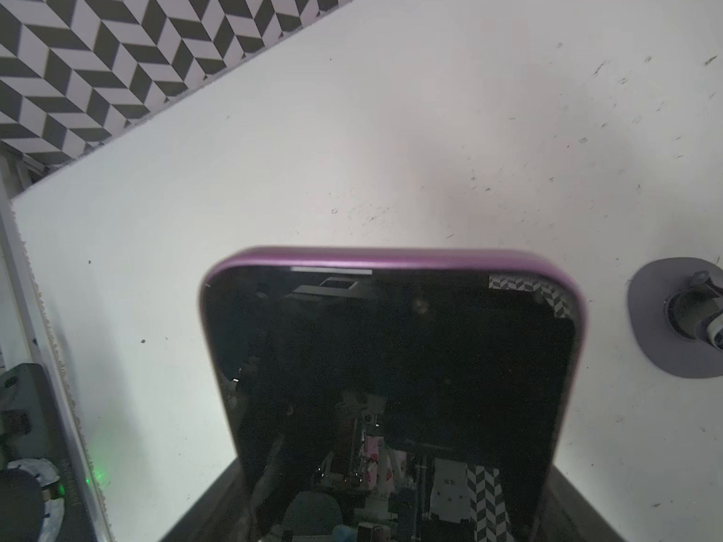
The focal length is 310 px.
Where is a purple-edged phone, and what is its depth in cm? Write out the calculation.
Pixel: (394, 362)
Endpoints: (224, 400), (565, 405)
Apparent span = sqrt((565 - 224)**2 + (405 - 400)**2) = 341 px
True span ~ 7.1 cm
Distance from the camera = focal length * true span / apparent span = 310 * 7.1 / 341 = 6.5 cm
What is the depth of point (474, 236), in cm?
25.8
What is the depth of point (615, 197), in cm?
25.7
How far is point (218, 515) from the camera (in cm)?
6.7
